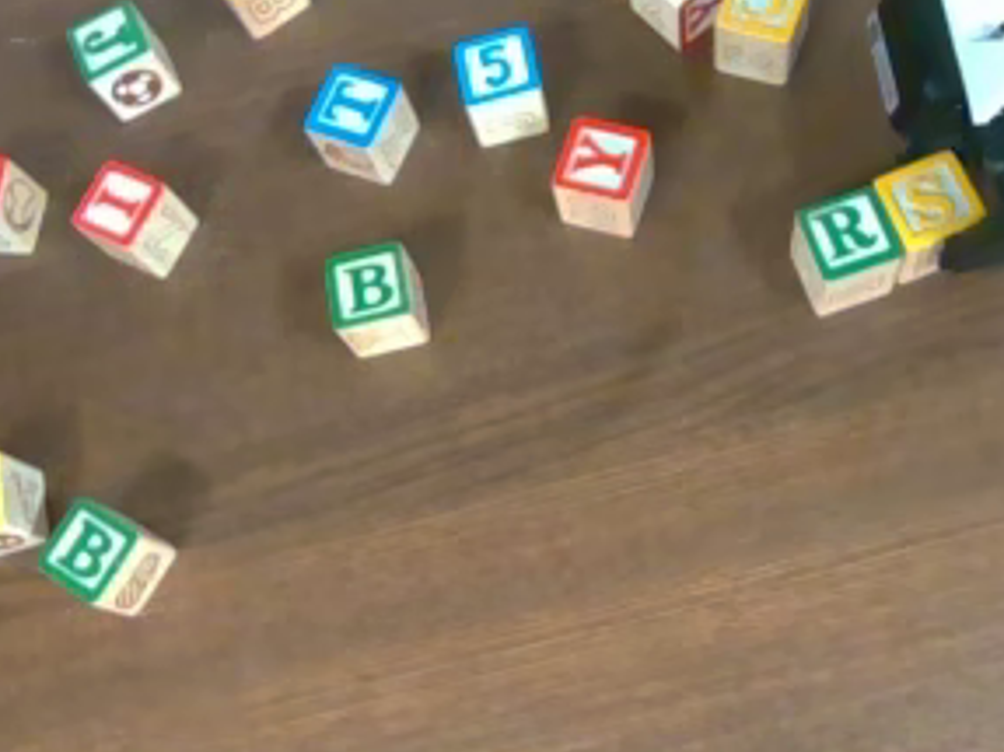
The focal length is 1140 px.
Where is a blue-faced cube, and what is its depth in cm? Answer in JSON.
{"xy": [365, 124], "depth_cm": 43.9}
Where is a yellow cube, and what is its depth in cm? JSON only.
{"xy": [932, 204], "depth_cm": 39.9}
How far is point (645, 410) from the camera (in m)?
0.425
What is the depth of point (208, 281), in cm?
46.4
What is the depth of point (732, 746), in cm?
39.0
